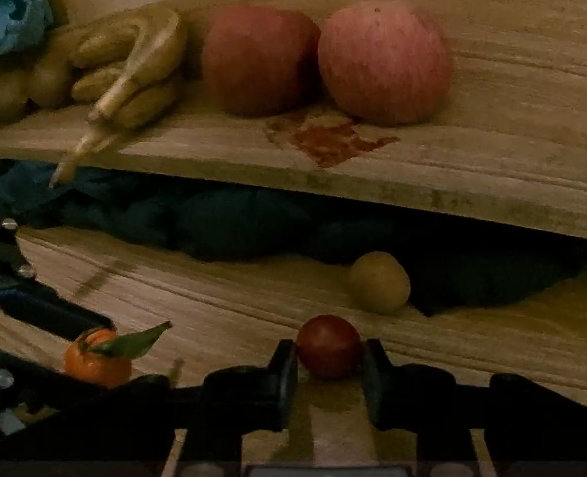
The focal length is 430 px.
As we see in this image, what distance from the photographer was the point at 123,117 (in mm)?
220

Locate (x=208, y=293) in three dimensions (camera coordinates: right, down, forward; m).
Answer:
(-0.046, 0.029, 0.221)

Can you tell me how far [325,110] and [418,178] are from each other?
0.075m

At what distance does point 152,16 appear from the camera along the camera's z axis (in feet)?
0.797

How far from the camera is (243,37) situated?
196mm

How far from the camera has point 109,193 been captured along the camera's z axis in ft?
0.811

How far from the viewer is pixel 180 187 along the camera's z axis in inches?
8.94

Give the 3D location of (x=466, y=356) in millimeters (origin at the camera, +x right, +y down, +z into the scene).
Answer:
(74, 51, 166)

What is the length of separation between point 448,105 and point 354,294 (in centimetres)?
10.8

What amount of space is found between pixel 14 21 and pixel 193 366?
0.344 metres

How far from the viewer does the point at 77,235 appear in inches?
11.16

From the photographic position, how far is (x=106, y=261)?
0.837 feet

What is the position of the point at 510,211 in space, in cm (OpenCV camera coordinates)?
(8.1, -1.1, 14.5)

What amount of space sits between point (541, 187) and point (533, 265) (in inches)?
1.51

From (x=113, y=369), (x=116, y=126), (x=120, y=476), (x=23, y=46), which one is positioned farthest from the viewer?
(x=23, y=46)

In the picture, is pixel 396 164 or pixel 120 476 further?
pixel 396 164

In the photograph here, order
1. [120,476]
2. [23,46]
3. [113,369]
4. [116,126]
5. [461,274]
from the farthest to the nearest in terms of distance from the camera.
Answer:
[23,46]
[116,126]
[461,274]
[113,369]
[120,476]

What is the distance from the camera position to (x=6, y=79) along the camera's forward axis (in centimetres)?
32.3

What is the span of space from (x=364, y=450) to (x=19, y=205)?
12.07 inches

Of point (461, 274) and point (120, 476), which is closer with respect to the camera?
point (120, 476)

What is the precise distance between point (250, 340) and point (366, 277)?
0.061 m

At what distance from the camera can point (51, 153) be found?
10.10 inches
